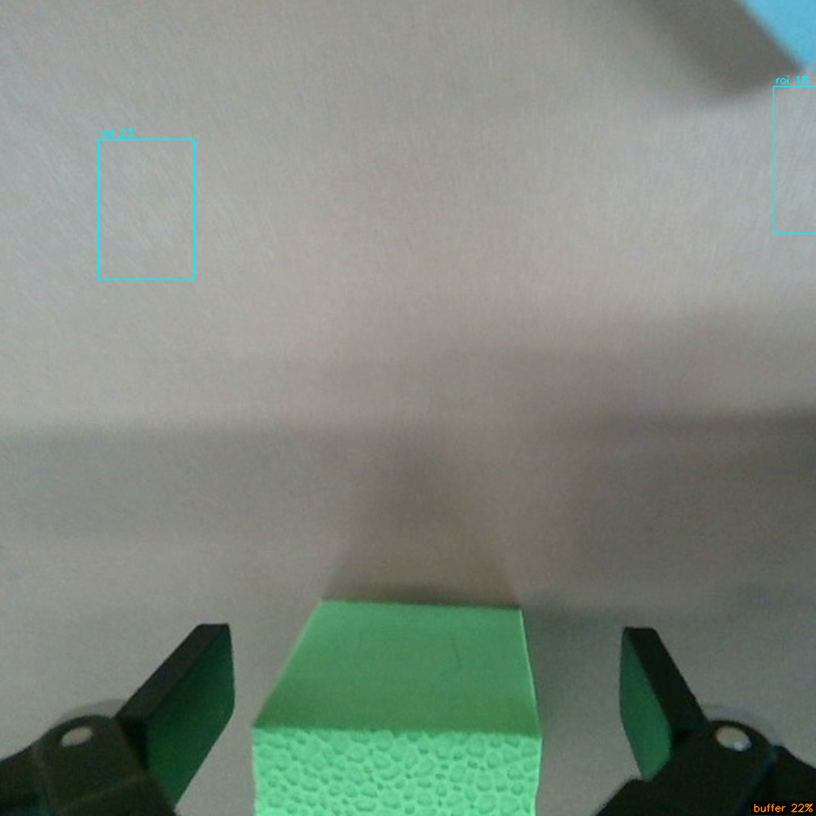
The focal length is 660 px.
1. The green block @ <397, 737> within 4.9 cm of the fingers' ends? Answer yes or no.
yes
